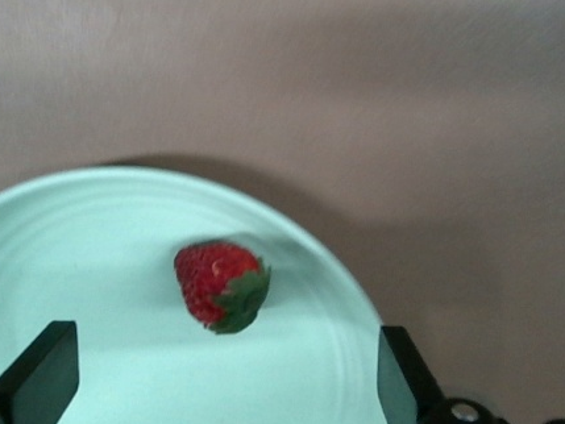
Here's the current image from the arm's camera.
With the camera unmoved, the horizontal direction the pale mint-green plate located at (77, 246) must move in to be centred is right.
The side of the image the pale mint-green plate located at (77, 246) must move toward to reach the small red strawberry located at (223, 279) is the right.
